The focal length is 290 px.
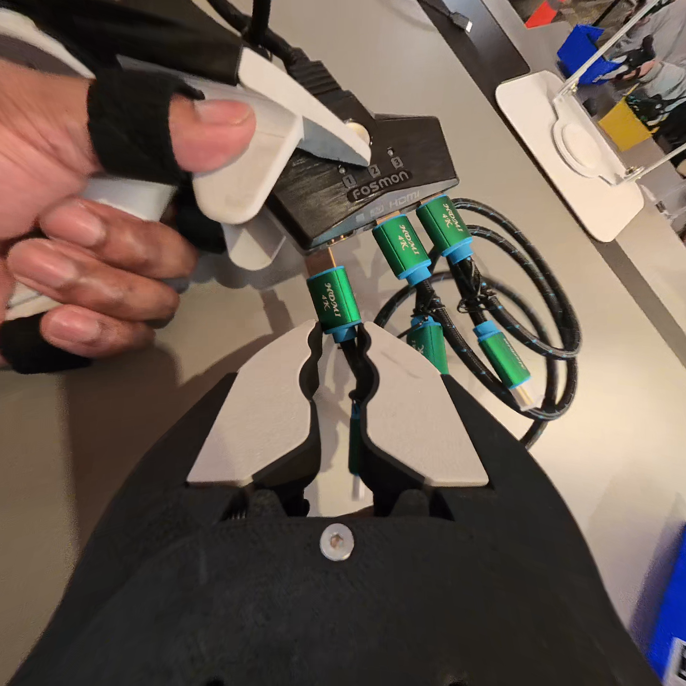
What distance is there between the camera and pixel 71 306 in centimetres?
10.4

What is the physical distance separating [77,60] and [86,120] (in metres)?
0.040

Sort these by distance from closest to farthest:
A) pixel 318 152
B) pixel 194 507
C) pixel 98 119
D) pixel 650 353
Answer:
pixel 194 507
pixel 98 119
pixel 318 152
pixel 650 353

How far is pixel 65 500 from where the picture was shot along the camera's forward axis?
135 mm

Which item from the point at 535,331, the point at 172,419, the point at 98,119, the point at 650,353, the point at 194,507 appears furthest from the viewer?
the point at 650,353

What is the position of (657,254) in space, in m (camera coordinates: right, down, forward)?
(0.414, -0.117, 0.379)

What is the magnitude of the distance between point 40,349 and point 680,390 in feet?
1.757

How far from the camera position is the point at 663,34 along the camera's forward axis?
4.304 ft

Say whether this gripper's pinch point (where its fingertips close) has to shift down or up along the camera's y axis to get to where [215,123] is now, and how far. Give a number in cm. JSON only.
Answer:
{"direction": "up", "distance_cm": 6.2}

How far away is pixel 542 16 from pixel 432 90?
3385 mm

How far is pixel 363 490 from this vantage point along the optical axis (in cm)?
18.1

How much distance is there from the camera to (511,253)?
0.612 ft

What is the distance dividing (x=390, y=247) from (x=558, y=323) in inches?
5.43

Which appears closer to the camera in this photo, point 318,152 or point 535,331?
point 318,152

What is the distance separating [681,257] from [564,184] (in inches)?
9.05

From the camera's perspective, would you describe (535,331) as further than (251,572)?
Yes

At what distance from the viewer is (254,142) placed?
0.106 m

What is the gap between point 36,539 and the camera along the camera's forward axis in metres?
0.129

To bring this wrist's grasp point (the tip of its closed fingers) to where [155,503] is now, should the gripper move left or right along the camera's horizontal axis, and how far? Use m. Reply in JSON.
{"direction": "left", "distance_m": 0.038}

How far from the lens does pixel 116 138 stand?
8.5cm

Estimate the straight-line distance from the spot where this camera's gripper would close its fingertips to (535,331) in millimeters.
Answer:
211

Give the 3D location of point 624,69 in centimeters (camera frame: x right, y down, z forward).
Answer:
(139.9, -136.4, 143.3)

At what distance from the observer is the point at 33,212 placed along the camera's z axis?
9.2cm

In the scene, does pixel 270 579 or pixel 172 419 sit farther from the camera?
pixel 172 419

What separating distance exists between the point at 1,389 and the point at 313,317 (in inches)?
6.29

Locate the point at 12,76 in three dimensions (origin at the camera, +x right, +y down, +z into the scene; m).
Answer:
(-0.088, -0.071, 0.076)

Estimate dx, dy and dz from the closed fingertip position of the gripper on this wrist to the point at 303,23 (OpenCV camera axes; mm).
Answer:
(-35, -284, 118)
